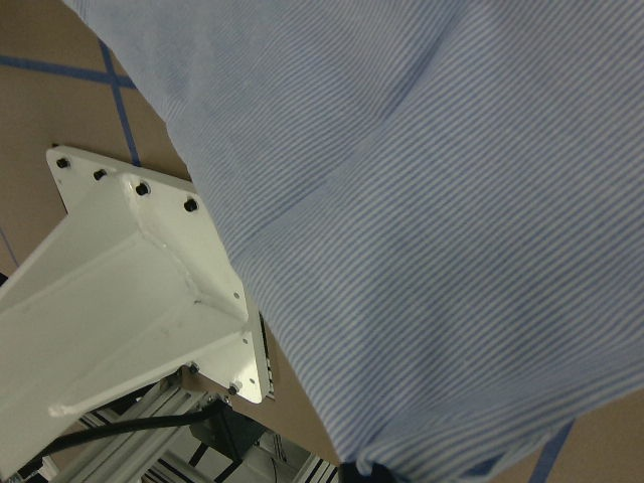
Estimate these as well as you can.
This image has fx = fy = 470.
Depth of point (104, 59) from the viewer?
38.0 centimetres from the camera.
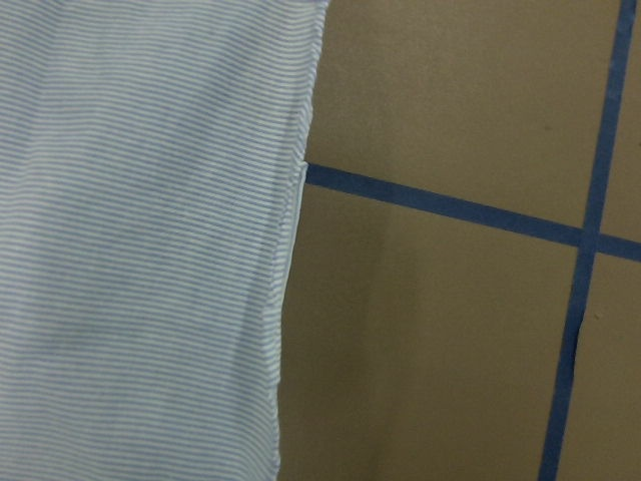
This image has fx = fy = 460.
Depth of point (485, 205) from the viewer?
23.1 centimetres from the camera.
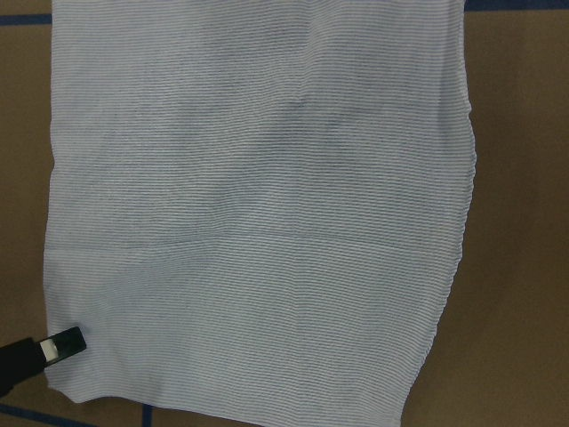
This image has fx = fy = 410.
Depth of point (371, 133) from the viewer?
30.8 centimetres from the camera.
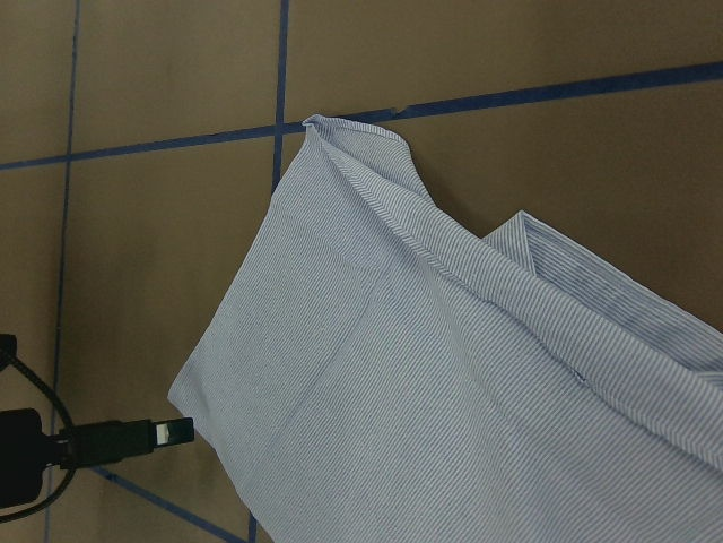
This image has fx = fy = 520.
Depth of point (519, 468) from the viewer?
34.5 centimetres from the camera.
